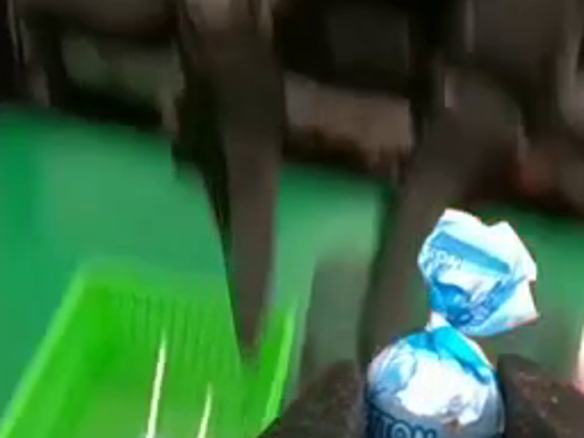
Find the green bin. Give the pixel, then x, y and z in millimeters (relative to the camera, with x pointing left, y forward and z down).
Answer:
(117,400), at (91, 393, 96)

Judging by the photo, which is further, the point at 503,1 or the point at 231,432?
the point at 231,432

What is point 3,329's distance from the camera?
0.421 m

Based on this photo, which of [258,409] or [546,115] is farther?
[258,409]

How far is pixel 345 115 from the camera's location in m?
0.225

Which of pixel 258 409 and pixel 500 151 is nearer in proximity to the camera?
pixel 500 151

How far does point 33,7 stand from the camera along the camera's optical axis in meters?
0.204

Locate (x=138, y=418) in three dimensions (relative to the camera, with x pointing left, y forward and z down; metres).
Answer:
(0.080, 0.386, 0.104)

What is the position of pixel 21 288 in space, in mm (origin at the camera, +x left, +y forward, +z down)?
(157, 444, 41)

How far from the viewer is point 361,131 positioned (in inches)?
8.88

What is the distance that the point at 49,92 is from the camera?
0.576 meters

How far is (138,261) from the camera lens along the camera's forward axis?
47.4cm

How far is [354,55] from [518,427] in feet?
0.497

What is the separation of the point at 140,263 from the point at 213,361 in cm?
9.8

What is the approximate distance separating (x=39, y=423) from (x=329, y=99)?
0.705ft

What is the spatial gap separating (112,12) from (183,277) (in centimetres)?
28.2

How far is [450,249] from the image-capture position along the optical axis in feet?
0.356

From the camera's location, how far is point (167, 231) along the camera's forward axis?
497 millimetres
